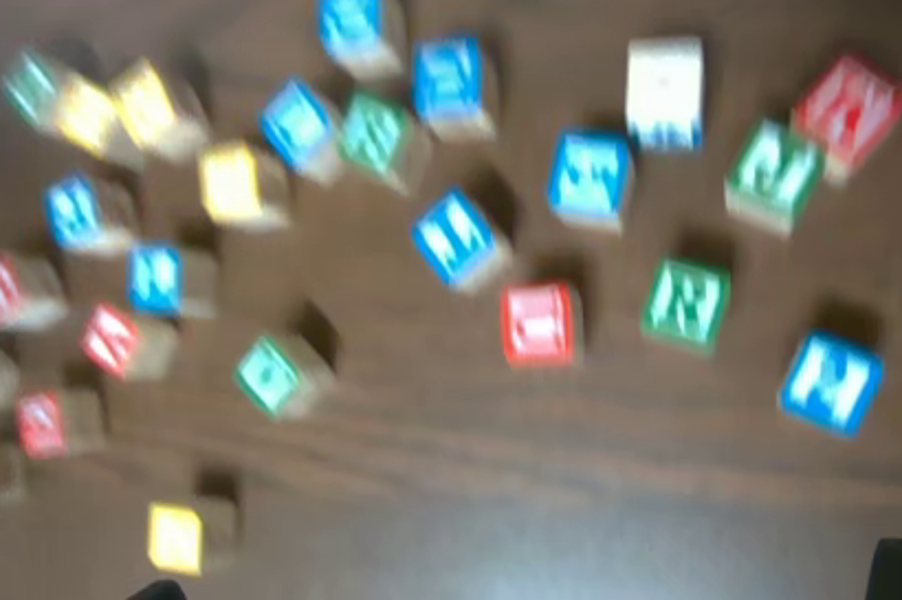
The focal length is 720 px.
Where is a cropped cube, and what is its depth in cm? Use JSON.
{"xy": [592, 168], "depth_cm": 30.1}
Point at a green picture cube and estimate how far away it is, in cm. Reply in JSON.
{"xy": [691, 293], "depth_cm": 29.0}
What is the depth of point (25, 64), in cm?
39.6
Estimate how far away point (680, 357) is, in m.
0.321
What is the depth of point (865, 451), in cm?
29.8
